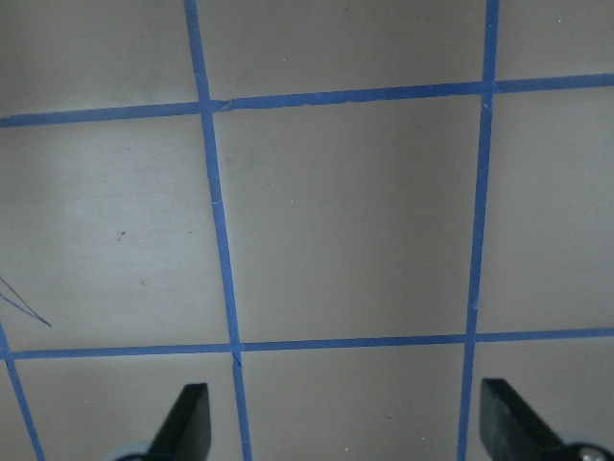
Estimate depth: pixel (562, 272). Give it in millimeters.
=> Looks like 423 millimeters.
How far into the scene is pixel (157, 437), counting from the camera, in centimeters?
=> Estimated at 11.2 centimeters.
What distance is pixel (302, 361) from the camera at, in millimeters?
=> I'd say 464 millimeters.
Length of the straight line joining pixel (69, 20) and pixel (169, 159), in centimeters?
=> My estimate is 13.4 centimeters.
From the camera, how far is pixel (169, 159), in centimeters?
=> Roughly 39.8 centimeters from the viewpoint.
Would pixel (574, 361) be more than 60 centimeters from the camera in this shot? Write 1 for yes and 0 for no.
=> 0
